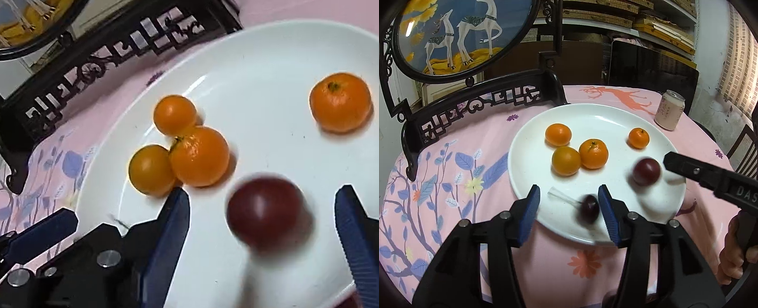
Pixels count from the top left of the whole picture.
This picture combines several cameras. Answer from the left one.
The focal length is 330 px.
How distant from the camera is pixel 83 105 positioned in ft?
1.55

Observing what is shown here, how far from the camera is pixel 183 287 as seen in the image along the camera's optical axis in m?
0.19

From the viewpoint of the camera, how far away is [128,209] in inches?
10.43

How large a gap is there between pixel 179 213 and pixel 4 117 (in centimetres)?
44.0

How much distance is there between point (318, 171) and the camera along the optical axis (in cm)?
18.8

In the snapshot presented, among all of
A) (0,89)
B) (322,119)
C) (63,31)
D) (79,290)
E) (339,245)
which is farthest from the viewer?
(0,89)

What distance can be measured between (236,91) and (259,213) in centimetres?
15.0

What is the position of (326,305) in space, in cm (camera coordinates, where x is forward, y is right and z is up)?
(11.2, 5.0, -6.1)

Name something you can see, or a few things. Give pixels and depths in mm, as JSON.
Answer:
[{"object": "larger red plum", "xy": [267, 213], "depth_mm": 151}]

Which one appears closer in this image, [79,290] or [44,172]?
[79,290]

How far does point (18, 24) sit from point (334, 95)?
0.38m

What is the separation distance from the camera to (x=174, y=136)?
0.27m

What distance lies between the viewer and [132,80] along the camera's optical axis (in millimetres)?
427

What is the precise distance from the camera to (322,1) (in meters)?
0.31

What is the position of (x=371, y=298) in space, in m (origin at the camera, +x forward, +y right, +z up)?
(0.070, 0.044, -0.039)

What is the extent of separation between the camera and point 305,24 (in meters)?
0.24

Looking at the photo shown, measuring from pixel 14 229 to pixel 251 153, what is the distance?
33.9 cm

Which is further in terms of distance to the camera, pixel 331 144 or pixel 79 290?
pixel 331 144
